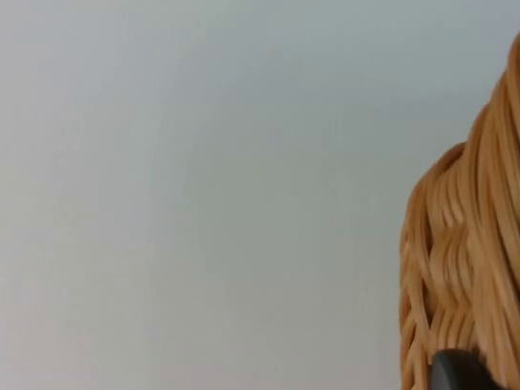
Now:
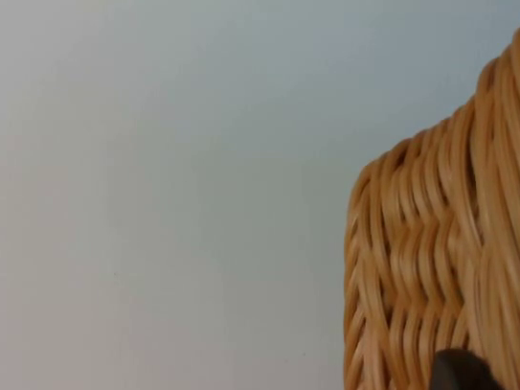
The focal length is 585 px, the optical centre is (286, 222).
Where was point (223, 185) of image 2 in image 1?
[421, 73]
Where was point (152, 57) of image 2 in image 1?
out of view
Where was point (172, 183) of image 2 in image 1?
[360, 77]
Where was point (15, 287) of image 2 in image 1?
[204, 206]
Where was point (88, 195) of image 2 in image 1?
[268, 101]
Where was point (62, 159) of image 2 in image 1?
[238, 63]
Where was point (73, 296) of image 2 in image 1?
[262, 212]
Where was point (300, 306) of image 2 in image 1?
out of view
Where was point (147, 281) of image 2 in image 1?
[340, 192]
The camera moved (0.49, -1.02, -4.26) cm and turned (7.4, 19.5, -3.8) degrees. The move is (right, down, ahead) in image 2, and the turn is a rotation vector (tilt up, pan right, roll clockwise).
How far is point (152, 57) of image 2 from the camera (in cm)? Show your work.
Same point in image 1: out of view, so can't triangulate
Depth ~ 31.7 cm
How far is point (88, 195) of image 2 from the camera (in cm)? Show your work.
Same point in image 1: (268, 101)
Lens distortion: small
Corrected for the turn = (268, 101) rotated by (-7.4, -19.5, 3.8) degrees = (67, 165)
Parallax in y = 165 - 195 = -30 px
Pixels from centre = 165 - 222 = -57 px
Depth = (focal length * move down - pixels from centre * move ahead) / parallax = (585 * (-1.02) - (-57) * (-4.26)) / (-30) = (-596.7 - 242.82) / (-30) = -839.52 / (-30) = 28.0 cm
